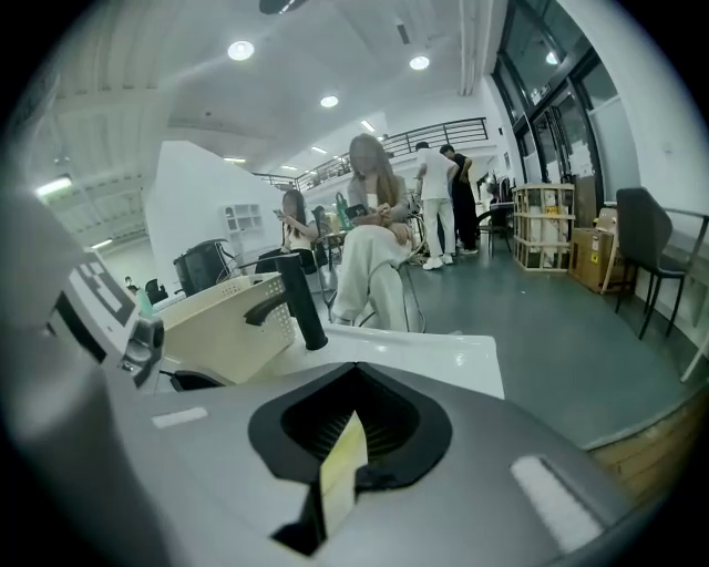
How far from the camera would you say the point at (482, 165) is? Depth: 353.1 centimetres.
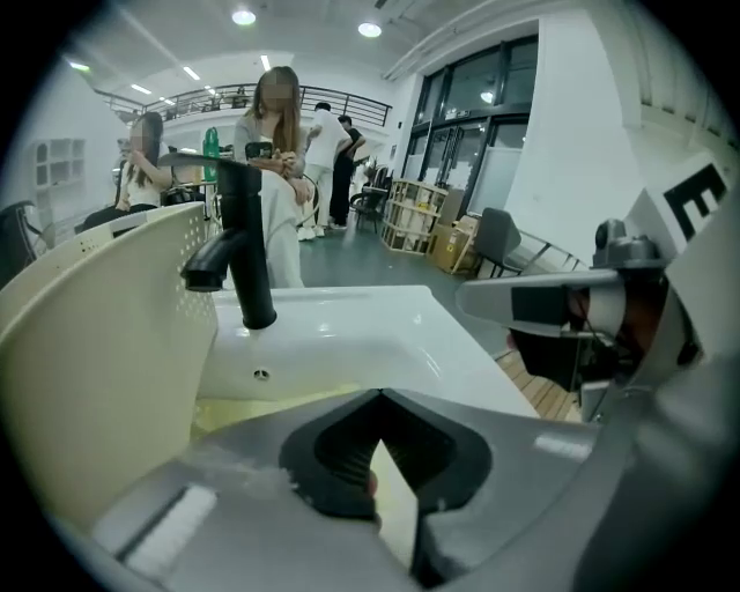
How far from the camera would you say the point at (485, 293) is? Depth: 10.5 centimetres.
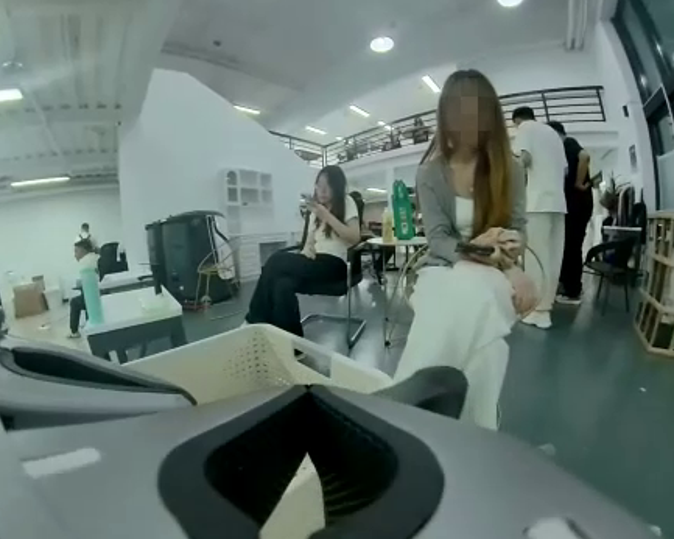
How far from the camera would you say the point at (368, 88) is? Depth: 517.6 centimetres.
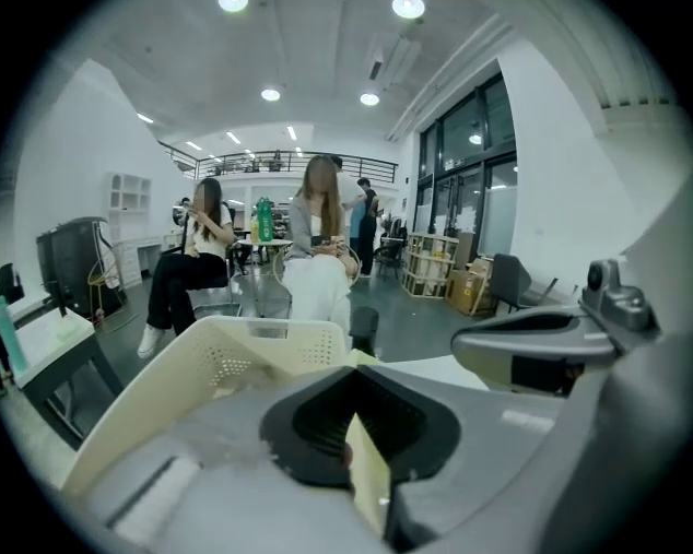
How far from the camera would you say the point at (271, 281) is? Depth: 231.8 centimetres.
